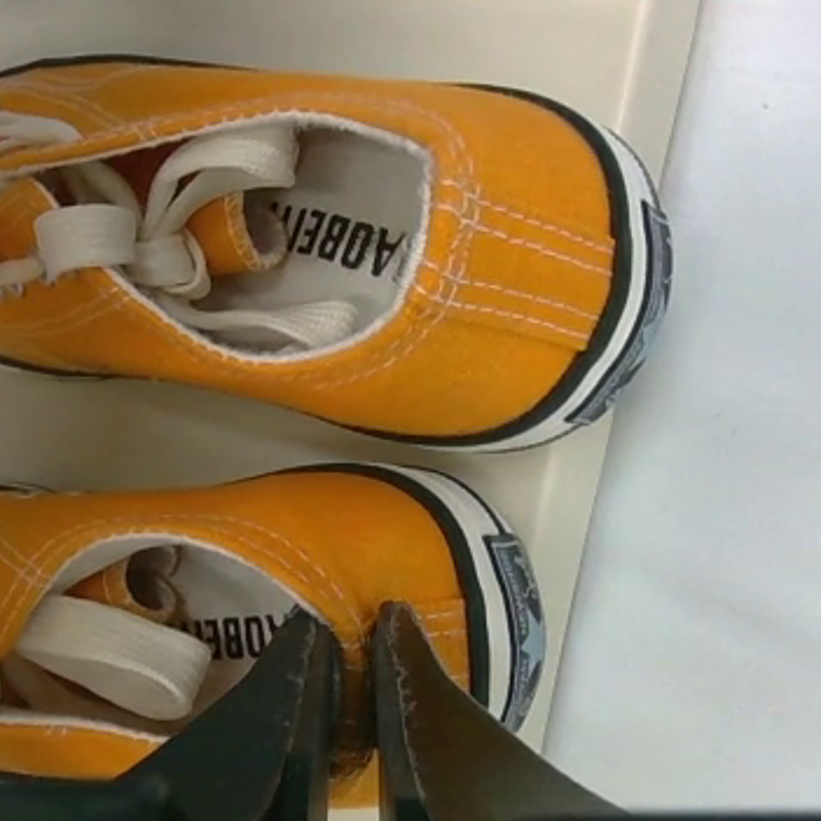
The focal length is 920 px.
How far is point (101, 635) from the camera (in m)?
0.167
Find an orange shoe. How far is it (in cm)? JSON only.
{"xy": [447, 281], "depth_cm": 11.8}
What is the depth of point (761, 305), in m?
0.183
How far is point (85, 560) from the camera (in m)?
0.163
